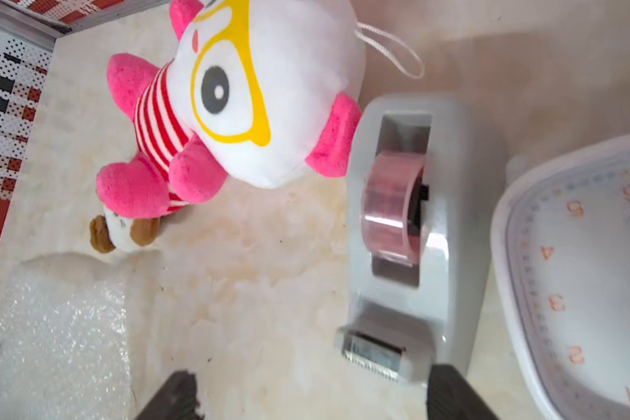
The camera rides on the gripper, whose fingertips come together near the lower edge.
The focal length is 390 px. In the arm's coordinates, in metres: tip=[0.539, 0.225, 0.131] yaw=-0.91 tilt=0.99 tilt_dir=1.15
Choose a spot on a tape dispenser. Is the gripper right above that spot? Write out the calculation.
Tape dispenser: at (460, 174)
Going straight down, the gripper lands at: (417, 384)
Error right in the picture ≈ 0.027 m
Error up in the picture ≈ 0.071 m
Picture right, in the arm's axes = (cos(yaw), sin(yaw)) = (cos(-0.91), sin(-0.91)) = (0.614, -0.790)
Picture up, in the arm's axes = (-sin(yaw), cos(yaw)) = (0.790, 0.614)
Move = error right × picture right + error up × picture up = 0.027 × (0.614, -0.790) + 0.071 × (0.790, 0.614) = (0.073, 0.022) m
Goal = tip + move = (0.539, 0.225) + (0.073, 0.022) = (0.612, 0.247) m
Distance to move = √(0.073² + 0.022²) = 0.076 m
Lined up (within 0.02 m)? 0.076 ≥ 0.02, so no
